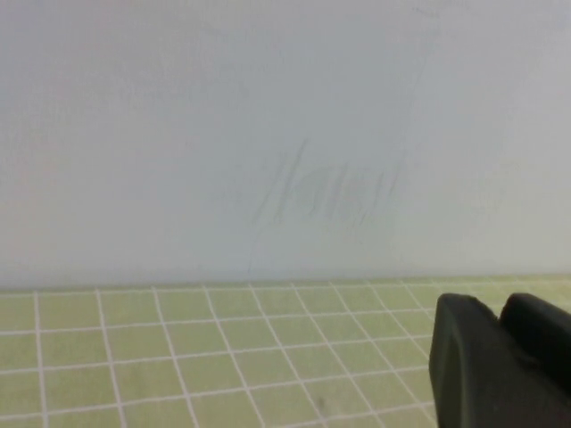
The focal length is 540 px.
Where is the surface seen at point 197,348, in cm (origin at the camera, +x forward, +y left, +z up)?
(44.1, 6.7, -10.4)

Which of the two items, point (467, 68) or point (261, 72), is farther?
point (467, 68)

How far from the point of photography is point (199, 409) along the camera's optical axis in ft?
1.275

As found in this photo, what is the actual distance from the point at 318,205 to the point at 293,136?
0.083 meters

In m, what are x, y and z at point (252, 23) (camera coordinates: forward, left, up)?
(0.408, 0.020, 0.149)

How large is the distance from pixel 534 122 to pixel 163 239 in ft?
1.329

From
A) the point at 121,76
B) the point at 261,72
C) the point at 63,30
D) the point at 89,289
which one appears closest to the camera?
the point at 63,30

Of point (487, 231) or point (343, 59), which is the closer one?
point (343, 59)

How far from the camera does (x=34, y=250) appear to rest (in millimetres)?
441

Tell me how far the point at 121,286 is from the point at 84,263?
0.129 ft

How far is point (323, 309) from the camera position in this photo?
1.740 feet

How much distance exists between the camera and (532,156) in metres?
0.606

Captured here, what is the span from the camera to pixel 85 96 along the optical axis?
0.392 m

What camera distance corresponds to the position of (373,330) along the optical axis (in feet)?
1.713

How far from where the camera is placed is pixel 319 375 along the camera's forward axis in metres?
0.449

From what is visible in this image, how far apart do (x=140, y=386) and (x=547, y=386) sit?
0.360 metres

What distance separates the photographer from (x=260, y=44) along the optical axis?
419 millimetres

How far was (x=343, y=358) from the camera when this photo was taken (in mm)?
476

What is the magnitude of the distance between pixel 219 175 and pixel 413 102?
19.4cm

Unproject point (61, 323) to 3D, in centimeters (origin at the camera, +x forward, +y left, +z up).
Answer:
(42.8, 17.2, -8.0)

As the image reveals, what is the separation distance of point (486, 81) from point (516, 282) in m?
0.289

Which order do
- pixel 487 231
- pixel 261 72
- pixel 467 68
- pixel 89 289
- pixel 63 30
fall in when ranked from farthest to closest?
1. pixel 487 231
2. pixel 467 68
3. pixel 89 289
4. pixel 261 72
5. pixel 63 30

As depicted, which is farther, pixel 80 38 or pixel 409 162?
pixel 409 162
